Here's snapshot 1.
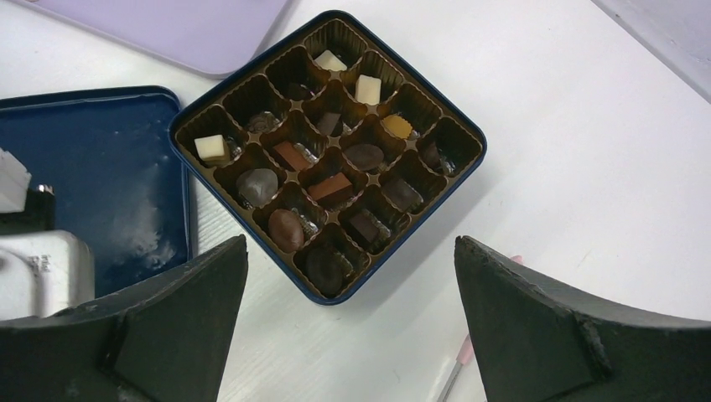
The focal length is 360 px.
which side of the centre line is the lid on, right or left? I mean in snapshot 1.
left

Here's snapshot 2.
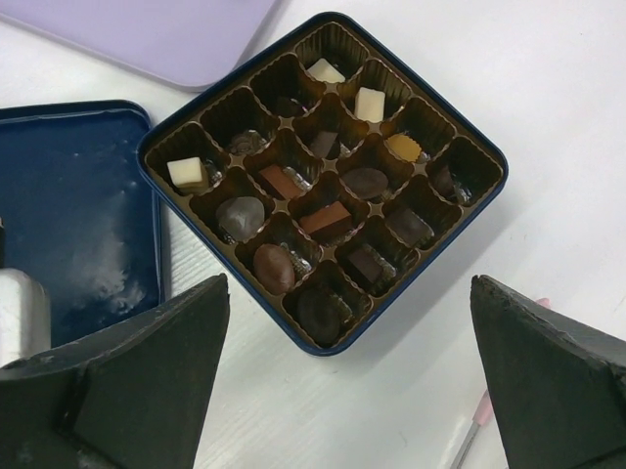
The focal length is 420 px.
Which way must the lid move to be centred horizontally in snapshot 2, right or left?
right

